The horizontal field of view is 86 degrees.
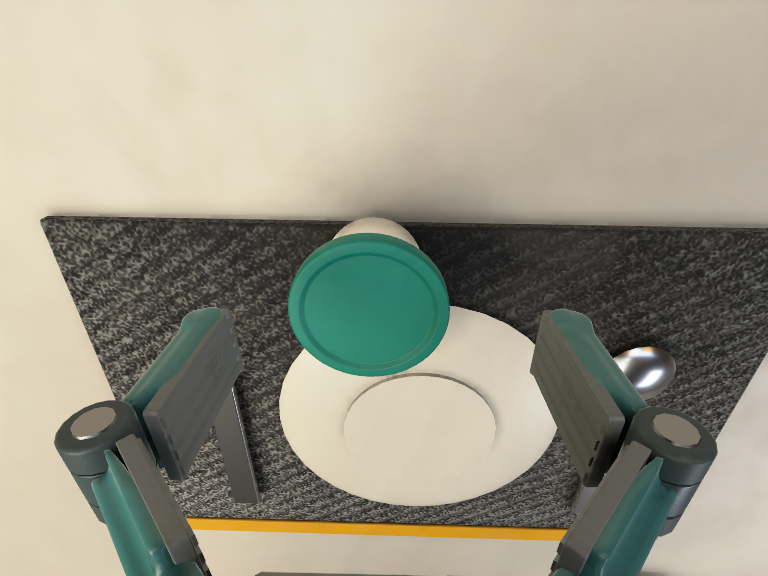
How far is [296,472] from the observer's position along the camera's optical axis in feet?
1.05

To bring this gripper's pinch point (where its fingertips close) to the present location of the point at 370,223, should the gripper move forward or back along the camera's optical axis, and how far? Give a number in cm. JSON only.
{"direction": "forward", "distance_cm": 6.6}

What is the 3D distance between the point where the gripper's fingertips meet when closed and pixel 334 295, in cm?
4.9

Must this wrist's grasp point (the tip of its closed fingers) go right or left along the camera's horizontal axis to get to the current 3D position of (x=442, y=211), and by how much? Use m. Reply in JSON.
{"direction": "right", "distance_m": 0.031}

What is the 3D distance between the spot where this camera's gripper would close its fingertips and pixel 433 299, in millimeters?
47

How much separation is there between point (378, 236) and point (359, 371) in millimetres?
67

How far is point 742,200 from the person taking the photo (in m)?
0.21

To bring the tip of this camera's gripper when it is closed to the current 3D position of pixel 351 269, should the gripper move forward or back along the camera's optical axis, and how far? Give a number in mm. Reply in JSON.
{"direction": "forward", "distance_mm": 35}

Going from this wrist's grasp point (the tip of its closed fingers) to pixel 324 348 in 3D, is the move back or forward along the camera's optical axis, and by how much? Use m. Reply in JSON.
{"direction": "forward", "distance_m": 0.056}

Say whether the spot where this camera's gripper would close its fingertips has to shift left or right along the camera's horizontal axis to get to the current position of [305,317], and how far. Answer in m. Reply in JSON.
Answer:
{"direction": "left", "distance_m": 0.035}

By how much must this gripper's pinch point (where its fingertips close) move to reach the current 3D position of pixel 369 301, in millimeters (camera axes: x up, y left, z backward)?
(11, 7, -43)

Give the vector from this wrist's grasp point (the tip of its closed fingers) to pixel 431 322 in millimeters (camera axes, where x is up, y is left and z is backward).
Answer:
(1, -21, -47)

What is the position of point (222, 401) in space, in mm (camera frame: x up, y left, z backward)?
(-34, 48, -124)

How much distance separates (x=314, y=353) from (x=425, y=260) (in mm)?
68

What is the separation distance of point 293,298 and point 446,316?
0.07m

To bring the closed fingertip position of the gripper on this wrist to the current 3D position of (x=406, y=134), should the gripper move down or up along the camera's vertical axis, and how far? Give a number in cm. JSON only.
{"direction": "up", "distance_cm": 9.1}

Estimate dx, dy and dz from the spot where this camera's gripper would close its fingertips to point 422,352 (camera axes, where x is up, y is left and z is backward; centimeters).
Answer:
(-1.3, -1.7, -5.3)

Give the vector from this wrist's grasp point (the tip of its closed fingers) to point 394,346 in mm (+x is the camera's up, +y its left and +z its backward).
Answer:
(-10, -4, -54)

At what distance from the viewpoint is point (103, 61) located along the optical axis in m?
0.19

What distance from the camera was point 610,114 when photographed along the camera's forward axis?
0.642 ft
